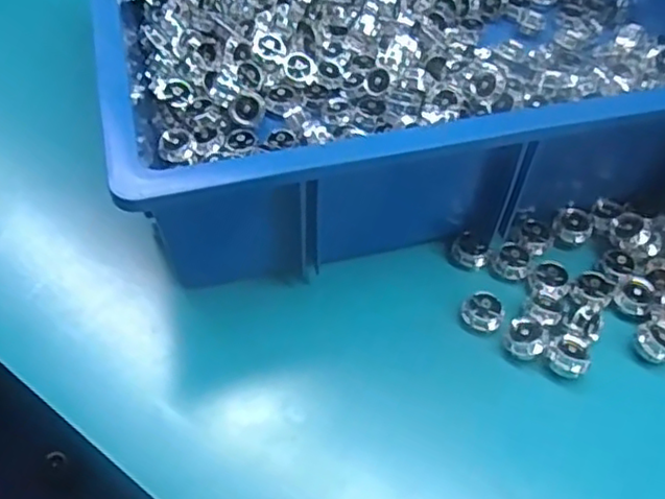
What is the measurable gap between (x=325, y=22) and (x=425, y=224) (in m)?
0.219

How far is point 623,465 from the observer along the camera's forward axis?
380 millimetres

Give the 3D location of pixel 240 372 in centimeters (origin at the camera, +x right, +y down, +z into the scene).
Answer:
(-5.3, 7.1, 40.4)

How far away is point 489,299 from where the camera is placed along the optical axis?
16.54 inches

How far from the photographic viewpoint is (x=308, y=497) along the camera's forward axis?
1.178 feet

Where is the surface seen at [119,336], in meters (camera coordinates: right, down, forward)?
(-0.126, 0.052, 0.416)

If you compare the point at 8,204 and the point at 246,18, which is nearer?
the point at 8,204

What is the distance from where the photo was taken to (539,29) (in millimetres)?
593

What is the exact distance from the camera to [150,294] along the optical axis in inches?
17.34

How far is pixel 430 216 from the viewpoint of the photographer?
1.441 ft

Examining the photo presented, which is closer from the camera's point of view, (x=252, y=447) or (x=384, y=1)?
(x=252, y=447)

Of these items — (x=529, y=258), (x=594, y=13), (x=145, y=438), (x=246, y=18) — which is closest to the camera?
(x=145, y=438)

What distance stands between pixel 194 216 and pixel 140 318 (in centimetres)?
7.1

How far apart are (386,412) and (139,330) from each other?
0.509 feet

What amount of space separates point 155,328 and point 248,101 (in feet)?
0.571

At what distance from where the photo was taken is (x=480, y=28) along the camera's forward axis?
1.931ft

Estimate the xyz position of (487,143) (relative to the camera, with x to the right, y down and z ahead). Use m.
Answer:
(0.084, -0.058, 0.382)

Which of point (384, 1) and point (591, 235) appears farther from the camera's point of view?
point (384, 1)

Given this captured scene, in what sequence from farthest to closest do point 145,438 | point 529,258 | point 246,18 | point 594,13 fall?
point 594,13 > point 246,18 > point 529,258 > point 145,438

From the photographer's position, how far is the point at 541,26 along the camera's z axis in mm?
595

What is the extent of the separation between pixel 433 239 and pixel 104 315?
0.694ft

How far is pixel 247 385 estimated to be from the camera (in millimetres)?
398

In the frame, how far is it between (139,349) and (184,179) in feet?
0.399
